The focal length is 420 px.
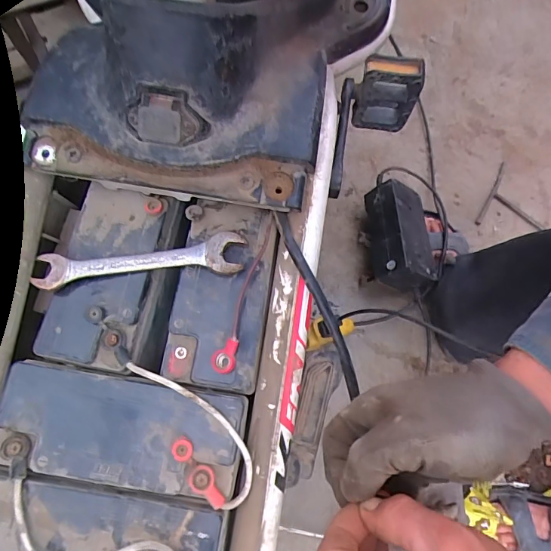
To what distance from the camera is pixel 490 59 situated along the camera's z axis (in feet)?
3.512

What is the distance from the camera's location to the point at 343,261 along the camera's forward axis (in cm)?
78.8

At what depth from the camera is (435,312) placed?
713 millimetres

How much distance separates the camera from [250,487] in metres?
0.305

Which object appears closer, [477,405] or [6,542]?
[477,405]

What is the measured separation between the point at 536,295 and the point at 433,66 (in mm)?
733

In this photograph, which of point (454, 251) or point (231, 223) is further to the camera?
point (454, 251)

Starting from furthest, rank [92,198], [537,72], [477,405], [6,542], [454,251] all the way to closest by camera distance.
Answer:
1. [537,72]
2. [454,251]
3. [92,198]
4. [6,542]
5. [477,405]

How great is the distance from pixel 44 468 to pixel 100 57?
310 millimetres

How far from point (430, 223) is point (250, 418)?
60.2 centimetres

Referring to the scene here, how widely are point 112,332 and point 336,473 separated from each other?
189 mm

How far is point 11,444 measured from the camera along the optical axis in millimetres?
296

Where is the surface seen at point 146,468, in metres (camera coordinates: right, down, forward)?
(-0.090, 0.135, 0.297)

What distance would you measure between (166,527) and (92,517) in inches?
1.97

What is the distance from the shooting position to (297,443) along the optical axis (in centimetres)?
36.6

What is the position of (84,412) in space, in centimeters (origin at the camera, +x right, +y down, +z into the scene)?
(-13.7, 9.8, 30.4)

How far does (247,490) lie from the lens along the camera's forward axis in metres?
0.302

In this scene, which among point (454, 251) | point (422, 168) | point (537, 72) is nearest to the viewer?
point (454, 251)

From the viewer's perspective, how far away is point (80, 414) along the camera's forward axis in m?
0.304

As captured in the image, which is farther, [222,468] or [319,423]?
[319,423]

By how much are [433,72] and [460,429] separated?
987mm

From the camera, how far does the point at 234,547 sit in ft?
0.995

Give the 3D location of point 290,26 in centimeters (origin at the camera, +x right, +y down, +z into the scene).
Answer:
(1.4, -23.7, 40.2)
